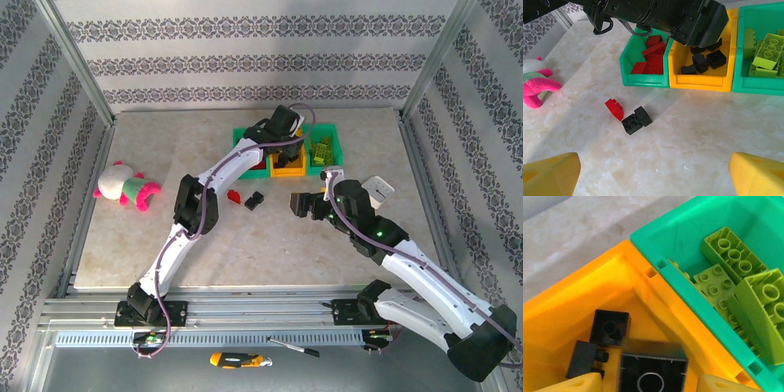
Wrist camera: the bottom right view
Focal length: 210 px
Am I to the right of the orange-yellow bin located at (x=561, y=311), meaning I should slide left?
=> Yes
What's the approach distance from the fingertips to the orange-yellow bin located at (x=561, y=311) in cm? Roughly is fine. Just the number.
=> 7
